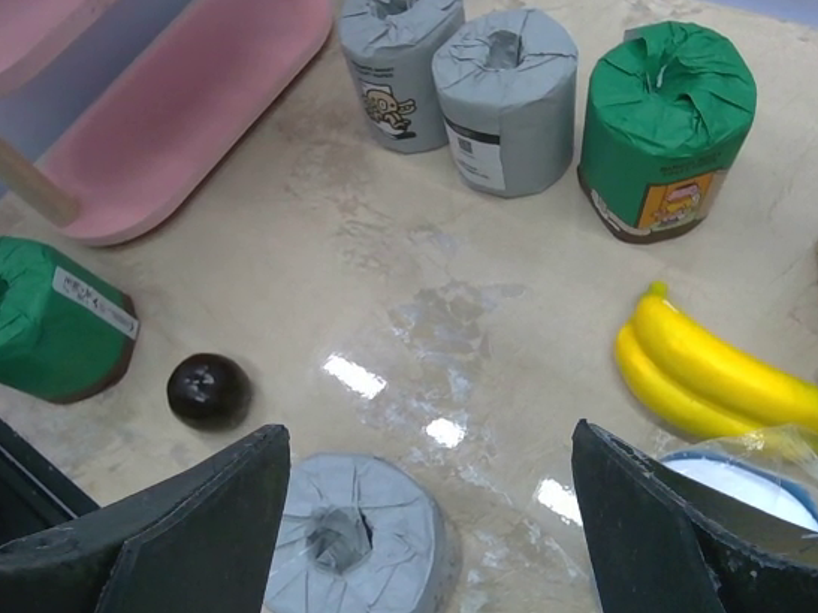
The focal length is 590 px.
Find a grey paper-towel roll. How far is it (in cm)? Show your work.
Position in the image: (506, 69)
Endpoints: (445, 119), (575, 88)
Apparent size = sqrt((575 - 445)^2 + (119 - 88)^2) = 134 px
Actual size: about 10.0 cm
Distance from the camera = focal length * actual size / apparent size = 590 * 10.0 / 134 = 44.0 cm
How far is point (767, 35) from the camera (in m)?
0.543
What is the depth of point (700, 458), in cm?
31.1
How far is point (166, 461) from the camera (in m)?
0.485
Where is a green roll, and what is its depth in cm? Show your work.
Position in the image: (35, 323)
Endpoints: (10, 385), (60, 253)
Apparent size = sqrt((60 - 10)^2 + (385 - 253)^2) = 141 px
Actual size: about 11.2 cm
Distance from the camera = focal length * actual size / apparent size = 590 * 11.2 / 141 = 46.9 cm
